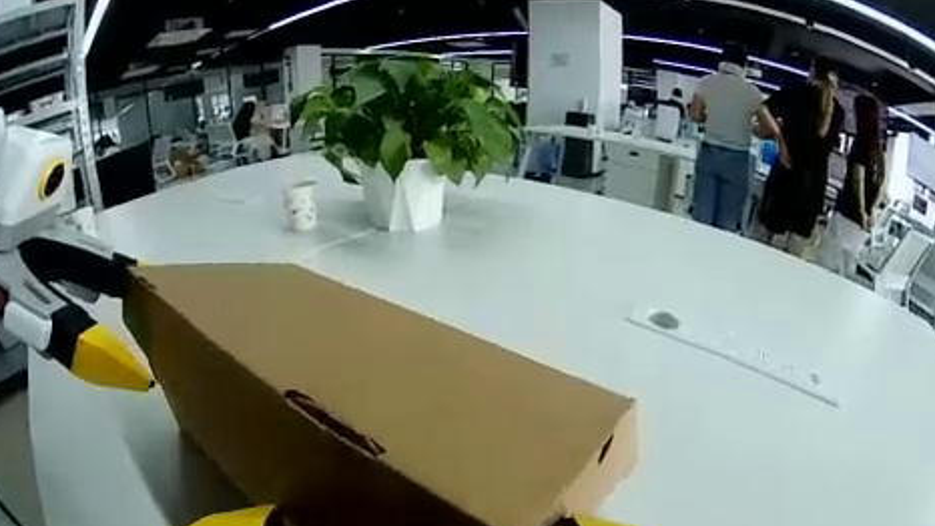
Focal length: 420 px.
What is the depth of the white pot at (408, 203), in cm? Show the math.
Actual span: about 13.2 cm
Opposite edges: (368, 202), (444, 191)
Span in the image = sqrt((444 - 368)^2 + (202 - 191)^2) = 77 px
Depth = focal length * actual span / span in the image = 420 * 13.2 / 77 = 72.0 cm
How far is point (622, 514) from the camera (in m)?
0.232
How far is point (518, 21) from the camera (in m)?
4.768
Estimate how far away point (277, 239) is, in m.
0.711
